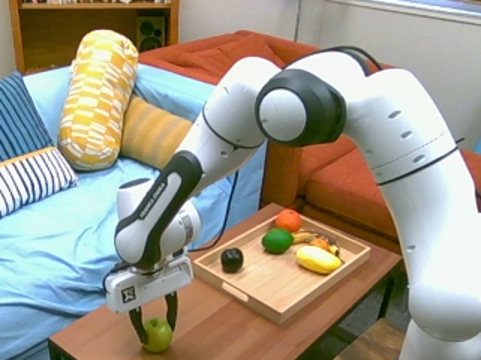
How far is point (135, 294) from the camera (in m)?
1.221
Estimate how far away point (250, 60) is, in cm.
88.3
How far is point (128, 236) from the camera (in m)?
1.049
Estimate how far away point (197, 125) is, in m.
0.956
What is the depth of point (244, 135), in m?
0.914
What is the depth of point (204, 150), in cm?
94.3
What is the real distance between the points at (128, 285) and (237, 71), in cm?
49.3
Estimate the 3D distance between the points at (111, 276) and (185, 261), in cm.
16.7
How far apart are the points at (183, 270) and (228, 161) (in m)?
0.376
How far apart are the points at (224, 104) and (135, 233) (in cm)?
27.1
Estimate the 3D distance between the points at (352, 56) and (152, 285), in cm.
59.2
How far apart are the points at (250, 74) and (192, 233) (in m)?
0.338
